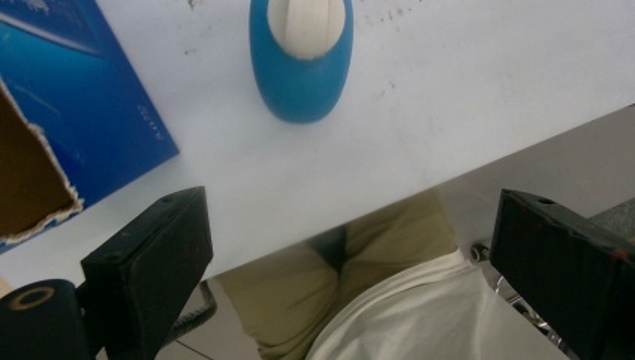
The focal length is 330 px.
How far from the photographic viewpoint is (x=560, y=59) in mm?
358

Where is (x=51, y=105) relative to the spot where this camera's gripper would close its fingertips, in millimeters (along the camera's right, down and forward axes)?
(-155, -48, 63)

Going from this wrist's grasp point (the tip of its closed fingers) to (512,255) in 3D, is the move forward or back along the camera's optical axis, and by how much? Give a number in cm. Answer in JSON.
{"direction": "back", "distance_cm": 2.7}

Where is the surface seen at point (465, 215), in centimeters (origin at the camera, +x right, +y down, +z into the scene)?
(48.7, 11.4, 107.2)

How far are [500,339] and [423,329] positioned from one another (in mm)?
99

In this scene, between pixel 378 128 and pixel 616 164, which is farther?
pixel 616 164

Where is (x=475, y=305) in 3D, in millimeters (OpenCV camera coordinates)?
(230, 182, 472)

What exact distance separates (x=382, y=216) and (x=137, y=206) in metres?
0.343

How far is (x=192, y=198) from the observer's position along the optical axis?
89 mm

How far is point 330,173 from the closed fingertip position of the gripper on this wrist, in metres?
0.243

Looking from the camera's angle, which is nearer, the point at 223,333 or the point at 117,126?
the point at 117,126

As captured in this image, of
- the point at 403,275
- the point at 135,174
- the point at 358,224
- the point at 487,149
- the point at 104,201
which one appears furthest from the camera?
the point at 358,224

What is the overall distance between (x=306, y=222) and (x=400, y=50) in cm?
20.8

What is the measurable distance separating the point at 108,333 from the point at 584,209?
1436 millimetres

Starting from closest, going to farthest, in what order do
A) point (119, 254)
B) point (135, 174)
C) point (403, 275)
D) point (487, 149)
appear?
point (119, 254)
point (135, 174)
point (487, 149)
point (403, 275)

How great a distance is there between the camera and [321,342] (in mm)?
500

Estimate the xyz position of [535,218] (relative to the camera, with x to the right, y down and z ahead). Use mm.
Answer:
(53, 9, 78)

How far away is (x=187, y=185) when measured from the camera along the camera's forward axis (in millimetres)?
339

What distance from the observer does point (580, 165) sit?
1.066m

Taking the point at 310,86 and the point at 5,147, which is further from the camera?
the point at 5,147

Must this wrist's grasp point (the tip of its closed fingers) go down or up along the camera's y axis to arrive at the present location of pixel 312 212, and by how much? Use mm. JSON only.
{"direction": "down", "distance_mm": 28}

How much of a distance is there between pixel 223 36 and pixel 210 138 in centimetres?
9.8

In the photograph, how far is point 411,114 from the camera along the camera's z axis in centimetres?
35.1

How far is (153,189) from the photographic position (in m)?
0.335

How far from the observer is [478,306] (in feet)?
1.537

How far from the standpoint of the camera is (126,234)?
70 millimetres

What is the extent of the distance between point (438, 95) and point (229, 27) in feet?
0.732
